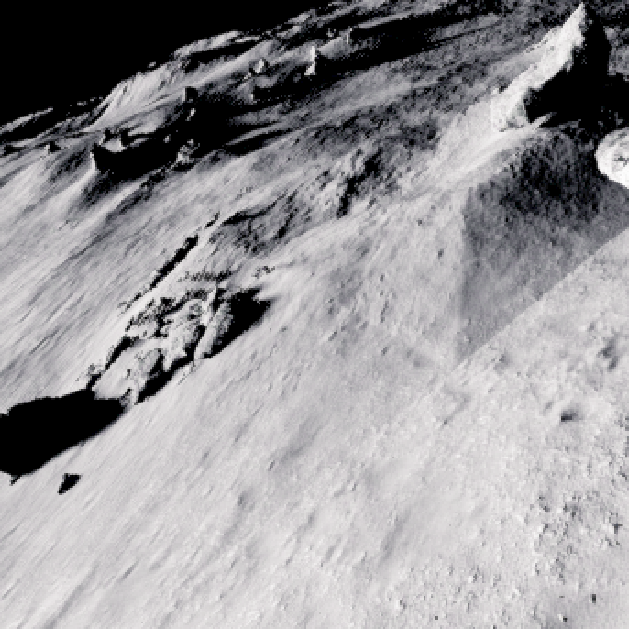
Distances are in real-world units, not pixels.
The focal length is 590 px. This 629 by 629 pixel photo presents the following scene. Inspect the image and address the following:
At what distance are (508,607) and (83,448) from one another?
53.1 feet

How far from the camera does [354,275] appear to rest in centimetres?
1689

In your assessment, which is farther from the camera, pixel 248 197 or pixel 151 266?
pixel 248 197

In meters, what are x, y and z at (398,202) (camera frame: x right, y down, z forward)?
(3.21, -4.31, 21.71)

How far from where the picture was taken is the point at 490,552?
21.7ft

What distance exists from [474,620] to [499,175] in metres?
12.1

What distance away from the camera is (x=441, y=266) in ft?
44.7

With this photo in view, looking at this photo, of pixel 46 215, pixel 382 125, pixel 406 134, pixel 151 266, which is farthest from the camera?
pixel 46 215

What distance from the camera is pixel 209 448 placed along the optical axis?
13.6m

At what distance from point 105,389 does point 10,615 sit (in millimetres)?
9176

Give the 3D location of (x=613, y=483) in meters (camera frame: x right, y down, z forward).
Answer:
(3.19, 1.76, 6.37)

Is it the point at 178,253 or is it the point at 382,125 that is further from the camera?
the point at 382,125

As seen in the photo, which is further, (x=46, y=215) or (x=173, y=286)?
(x=46, y=215)

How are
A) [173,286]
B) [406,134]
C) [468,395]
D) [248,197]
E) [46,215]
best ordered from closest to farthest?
[468,395], [173,286], [406,134], [248,197], [46,215]

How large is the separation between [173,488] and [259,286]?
307 inches

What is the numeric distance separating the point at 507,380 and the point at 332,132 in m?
42.5

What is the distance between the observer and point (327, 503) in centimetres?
961

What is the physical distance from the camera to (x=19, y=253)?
66117mm

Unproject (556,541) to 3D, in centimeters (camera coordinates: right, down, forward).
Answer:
(247, 226, 617)

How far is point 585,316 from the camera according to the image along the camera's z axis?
9.81 metres

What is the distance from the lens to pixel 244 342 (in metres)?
16.9

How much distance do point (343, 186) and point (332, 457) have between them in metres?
18.6

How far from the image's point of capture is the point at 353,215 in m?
23.6
